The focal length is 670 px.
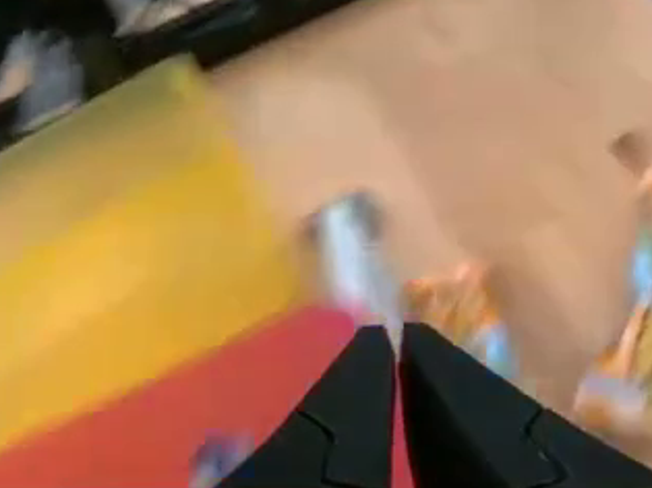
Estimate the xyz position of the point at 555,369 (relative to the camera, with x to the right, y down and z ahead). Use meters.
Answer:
(0.093, 0.050, 0.271)

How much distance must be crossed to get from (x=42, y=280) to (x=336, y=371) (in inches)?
14.32

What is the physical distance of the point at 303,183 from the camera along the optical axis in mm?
393

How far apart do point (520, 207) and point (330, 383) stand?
0.873ft

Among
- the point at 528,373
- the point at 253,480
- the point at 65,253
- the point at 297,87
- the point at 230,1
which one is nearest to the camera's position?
the point at 253,480

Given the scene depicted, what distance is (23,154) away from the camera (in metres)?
0.395

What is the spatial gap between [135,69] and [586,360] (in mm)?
371

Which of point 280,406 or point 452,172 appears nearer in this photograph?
point 280,406

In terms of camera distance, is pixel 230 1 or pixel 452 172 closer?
pixel 452 172

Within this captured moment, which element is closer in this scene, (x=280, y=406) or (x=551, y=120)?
(x=280, y=406)

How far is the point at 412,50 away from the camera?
442mm

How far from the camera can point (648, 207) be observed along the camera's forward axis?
30.3 cm

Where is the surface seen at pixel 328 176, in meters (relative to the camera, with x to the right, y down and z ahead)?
(0.001, -0.039, 0.390)

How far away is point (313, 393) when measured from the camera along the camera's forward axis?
0.080 metres

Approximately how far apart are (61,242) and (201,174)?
9.7 cm

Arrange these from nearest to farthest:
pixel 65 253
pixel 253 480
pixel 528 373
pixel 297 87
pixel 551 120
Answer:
pixel 253 480, pixel 528 373, pixel 551 120, pixel 65 253, pixel 297 87

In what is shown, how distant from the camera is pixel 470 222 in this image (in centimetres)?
33.4

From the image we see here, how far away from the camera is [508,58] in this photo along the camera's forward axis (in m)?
0.403

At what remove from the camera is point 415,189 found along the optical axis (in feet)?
1.184

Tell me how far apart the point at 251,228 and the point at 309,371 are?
13.4 cm

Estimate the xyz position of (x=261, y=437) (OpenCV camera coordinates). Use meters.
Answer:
(-0.027, 0.083, 0.289)

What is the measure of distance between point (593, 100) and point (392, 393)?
0.323 meters

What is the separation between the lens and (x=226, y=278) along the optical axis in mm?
363
